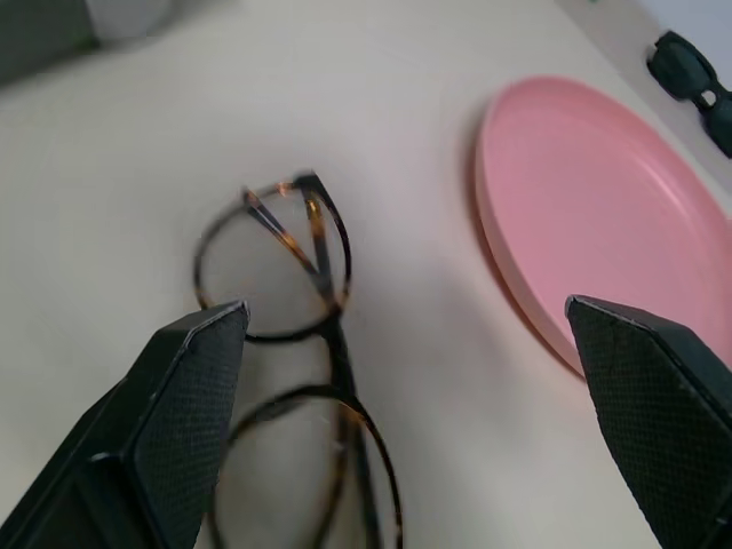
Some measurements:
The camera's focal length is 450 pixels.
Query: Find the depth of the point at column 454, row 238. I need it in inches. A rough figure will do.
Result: About 8 inches.
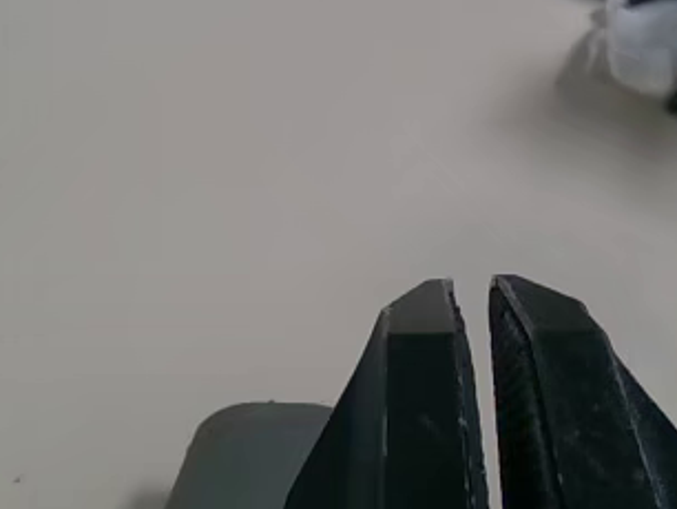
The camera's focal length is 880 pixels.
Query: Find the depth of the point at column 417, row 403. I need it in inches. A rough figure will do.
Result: About 3 inches.
